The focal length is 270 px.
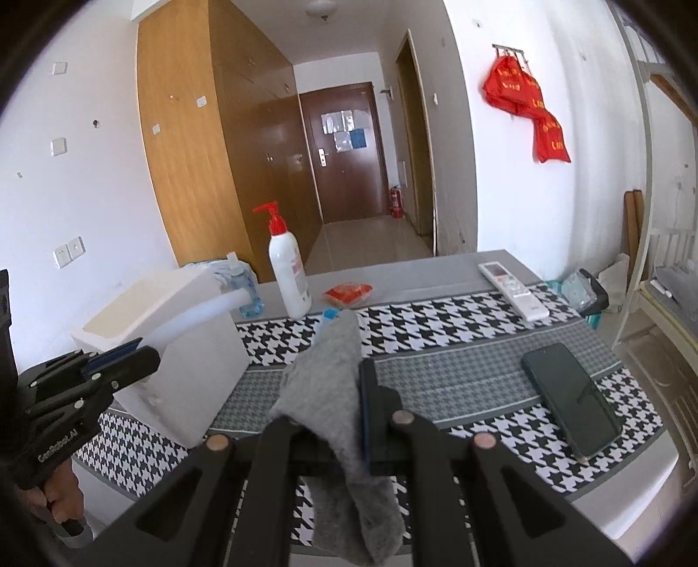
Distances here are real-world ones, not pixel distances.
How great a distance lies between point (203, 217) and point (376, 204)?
111.32 inches

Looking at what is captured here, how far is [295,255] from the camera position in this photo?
1.391ft

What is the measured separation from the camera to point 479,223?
125.6 centimetres

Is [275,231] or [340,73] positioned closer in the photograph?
[275,231]

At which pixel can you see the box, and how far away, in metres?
(192, 393), 0.256 metres

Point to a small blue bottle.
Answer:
[246,284]

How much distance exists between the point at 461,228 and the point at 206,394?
1.612 m

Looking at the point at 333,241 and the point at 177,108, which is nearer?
the point at 177,108

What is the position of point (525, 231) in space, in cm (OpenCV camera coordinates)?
(100.6, -37.1, 125.2)

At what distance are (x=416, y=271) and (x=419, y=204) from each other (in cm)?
240.1

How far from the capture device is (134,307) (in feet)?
1.018

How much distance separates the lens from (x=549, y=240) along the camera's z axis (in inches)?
49.73

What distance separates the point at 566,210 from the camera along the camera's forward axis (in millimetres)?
1155

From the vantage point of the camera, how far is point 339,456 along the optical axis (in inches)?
2.65

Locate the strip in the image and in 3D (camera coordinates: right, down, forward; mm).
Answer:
[196,318], at (-98, 14, 151)

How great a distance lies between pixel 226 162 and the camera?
3.990 feet

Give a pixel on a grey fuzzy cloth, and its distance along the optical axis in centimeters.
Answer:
(323, 393), 8.4 centimeters

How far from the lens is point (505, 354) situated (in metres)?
0.302

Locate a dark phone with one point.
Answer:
(572, 393)

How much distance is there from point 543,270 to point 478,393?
61.91 inches

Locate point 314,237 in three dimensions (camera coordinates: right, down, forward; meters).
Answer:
(-0.434, -0.753, 3.294)

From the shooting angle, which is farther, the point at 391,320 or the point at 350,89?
the point at 350,89
